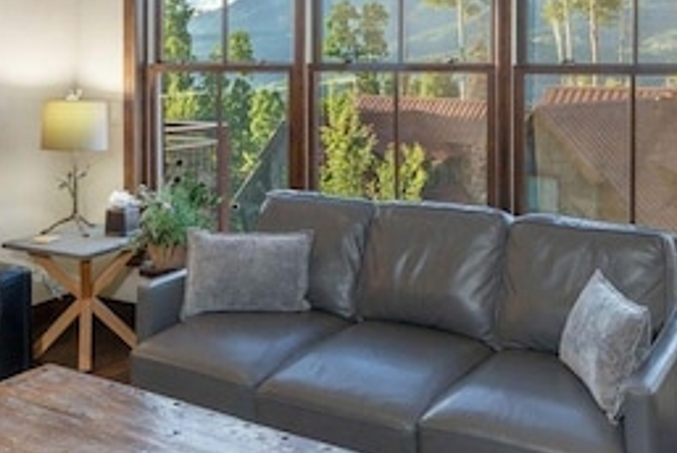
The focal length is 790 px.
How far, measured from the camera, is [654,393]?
218 cm

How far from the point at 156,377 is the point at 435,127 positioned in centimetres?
167

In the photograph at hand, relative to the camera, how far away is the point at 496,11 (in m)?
3.42

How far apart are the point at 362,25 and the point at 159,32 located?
134 cm

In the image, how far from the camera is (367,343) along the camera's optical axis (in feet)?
9.75

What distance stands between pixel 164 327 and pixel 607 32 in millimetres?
2184

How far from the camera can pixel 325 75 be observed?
157 inches

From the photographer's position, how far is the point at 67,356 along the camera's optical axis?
4.23 meters

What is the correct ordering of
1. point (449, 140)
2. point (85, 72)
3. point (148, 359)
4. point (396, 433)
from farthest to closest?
point (85, 72) → point (449, 140) → point (148, 359) → point (396, 433)

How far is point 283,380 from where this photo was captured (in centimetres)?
272

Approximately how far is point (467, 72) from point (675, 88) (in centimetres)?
90

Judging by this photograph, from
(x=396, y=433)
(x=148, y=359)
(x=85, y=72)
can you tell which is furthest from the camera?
(x=85, y=72)

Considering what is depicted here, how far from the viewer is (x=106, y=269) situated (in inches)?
172

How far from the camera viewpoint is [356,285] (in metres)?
3.31

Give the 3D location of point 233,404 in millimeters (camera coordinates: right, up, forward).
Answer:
(-356, -579, 2807)

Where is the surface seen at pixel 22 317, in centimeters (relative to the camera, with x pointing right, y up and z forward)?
(-141, -38, 363)

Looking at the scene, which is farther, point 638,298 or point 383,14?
point 383,14

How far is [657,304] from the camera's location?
276cm

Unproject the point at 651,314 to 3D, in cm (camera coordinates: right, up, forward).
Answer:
(106, -28, 274)

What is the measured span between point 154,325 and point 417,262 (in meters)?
1.06

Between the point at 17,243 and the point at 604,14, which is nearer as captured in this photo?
the point at 604,14

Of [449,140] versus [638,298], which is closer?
[638,298]

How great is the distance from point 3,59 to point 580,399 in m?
3.45
